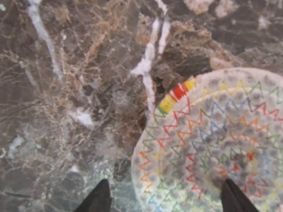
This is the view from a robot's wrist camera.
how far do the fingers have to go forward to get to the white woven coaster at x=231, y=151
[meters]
0.007 m
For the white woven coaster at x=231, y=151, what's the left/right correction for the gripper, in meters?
0.036 m right
